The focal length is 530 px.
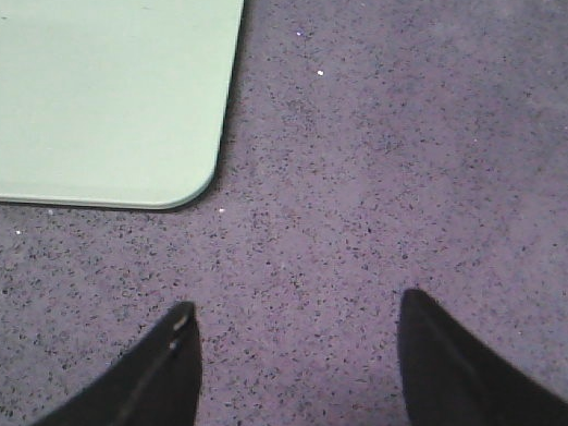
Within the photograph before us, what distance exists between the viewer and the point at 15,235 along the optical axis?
0.333 metres

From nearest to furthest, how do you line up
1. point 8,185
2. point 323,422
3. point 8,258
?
point 323,422, point 8,258, point 8,185

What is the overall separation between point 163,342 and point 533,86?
0.394 meters

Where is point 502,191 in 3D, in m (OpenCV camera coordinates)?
(0.144, -0.014, 0.352)

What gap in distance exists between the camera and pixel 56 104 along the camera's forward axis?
1.278 feet

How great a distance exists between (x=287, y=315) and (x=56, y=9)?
1.085 feet

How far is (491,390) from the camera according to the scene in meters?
0.076

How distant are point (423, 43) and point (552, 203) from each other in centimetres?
16.8

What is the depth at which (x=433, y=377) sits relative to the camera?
0.094 m

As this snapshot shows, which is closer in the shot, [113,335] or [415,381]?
[415,381]

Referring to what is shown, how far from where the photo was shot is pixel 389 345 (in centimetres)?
29.6

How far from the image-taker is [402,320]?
11.4 centimetres

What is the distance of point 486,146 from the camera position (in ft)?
1.221

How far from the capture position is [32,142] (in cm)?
37.1

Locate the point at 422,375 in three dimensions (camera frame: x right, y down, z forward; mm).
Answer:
(26, 30, 100)

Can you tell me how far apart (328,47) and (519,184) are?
18.2cm

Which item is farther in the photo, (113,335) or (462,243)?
(462,243)

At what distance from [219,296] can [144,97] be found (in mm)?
170

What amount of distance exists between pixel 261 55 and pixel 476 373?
14.79 inches

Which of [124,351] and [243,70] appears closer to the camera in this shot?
[124,351]

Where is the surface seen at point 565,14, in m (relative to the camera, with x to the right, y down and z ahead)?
(0.241, -0.170, 0.452)

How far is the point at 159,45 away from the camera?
16.71 inches

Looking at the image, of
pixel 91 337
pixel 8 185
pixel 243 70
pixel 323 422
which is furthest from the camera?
pixel 243 70
